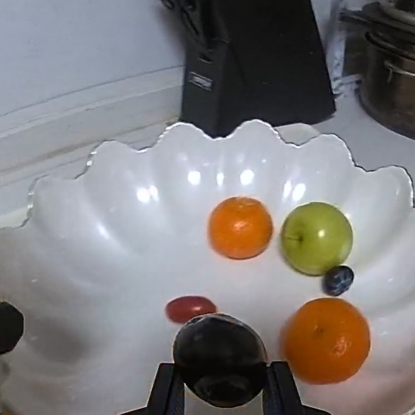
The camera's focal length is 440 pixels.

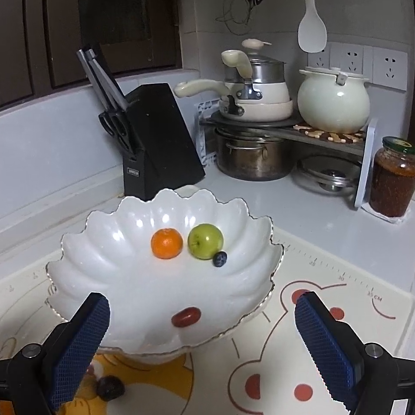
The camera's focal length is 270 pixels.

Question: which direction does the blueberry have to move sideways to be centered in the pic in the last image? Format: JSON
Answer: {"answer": "right"}

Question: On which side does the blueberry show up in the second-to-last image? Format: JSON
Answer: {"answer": "right"}

